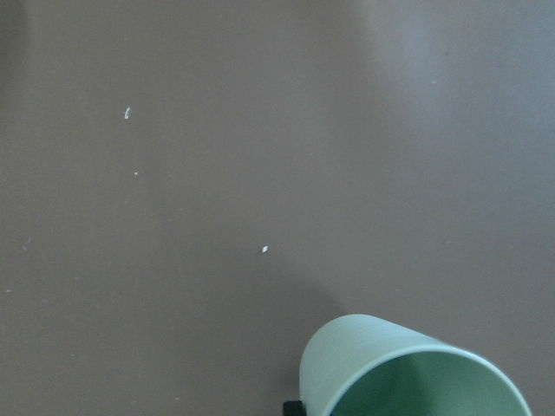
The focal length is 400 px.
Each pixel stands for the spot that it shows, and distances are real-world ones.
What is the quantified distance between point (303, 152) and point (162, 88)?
0.101 meters

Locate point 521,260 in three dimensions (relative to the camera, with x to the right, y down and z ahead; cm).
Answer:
(16.9, 3.5, 27.8)

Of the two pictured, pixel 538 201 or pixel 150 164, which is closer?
pixel 150 164

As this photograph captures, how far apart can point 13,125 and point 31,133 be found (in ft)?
0.039

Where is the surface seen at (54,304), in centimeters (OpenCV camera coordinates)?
(-12.9, 5.4, 23.2)

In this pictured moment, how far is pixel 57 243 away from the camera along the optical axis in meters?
0.238

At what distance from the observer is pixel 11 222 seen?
23.6 cm

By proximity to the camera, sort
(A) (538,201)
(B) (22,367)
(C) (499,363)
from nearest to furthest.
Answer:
(B) (22,367) < (C) (499,363) < (A) (538,201)

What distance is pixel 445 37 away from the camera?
0.302 meters

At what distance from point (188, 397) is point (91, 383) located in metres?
0.055

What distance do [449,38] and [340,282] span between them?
0.201 meters

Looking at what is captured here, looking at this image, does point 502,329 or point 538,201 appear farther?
point 538,201

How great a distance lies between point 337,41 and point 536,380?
0.878ft

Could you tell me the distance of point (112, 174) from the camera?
250 millimetres

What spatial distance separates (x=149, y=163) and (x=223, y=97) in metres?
0.065

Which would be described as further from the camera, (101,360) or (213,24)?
(213,24)

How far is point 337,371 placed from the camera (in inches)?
7.05

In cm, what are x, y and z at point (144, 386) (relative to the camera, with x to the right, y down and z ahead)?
(-7.7, 10.1, 23.1)

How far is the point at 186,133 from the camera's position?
0.261m

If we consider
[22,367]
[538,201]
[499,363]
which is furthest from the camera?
[538,201]

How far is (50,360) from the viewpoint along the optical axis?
0.743ft

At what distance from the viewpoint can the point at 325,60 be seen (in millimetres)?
284

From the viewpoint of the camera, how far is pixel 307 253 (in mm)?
258
